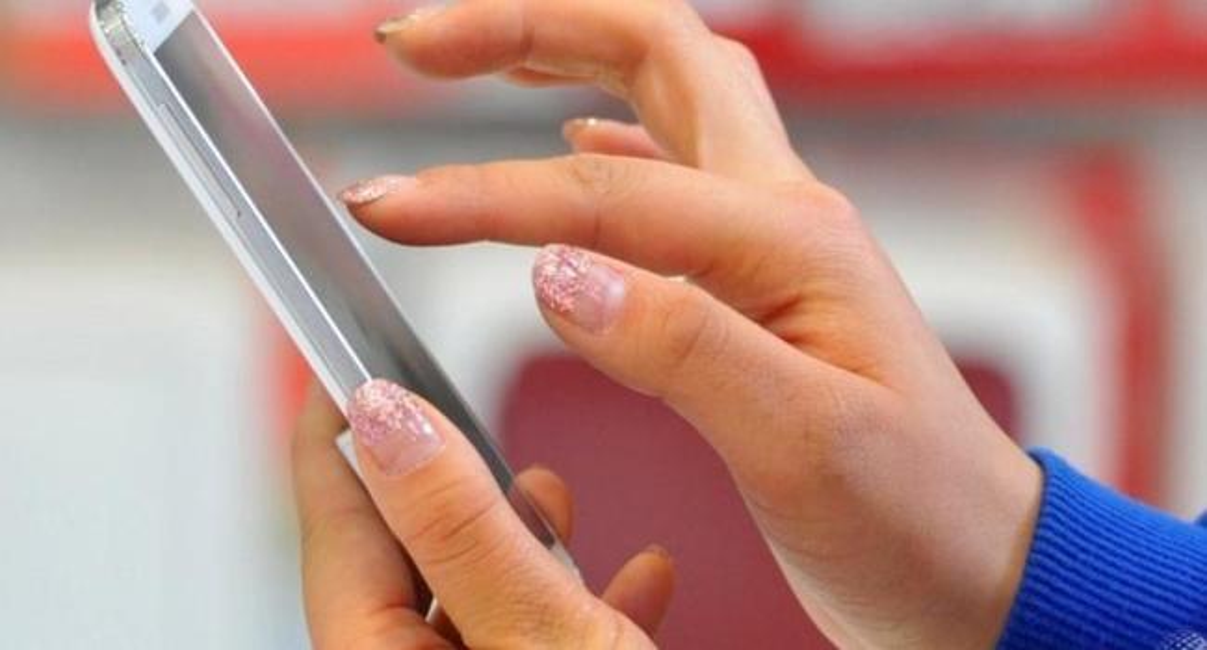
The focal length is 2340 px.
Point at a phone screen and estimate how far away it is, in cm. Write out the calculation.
Location: (307, 229)
Edges: (173, 32), (504, 485)
Apparent size = sqrt((504 - 173)^2 + (485 - 32)^2) = 561 px
Actual size ≈ 9.8 cm
Distance = focal length * actual size / apparent size = 2340 * 9.8 / 561 = 40.9 cm
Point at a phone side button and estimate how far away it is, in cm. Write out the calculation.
Location: (197, 164)
Edges: (156, 104), (234, 218)
Apparent size = sqrt((234 - 156)^2 + (218 - 104)^2) = 138 px
Actual size ≈ 2.2 cm
Distance = focal length * actual size / apparent size = 2340 * 2.2 / 138 = 37.3 cm
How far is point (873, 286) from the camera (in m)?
0.427
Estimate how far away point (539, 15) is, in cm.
46.1
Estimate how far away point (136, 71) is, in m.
0.377
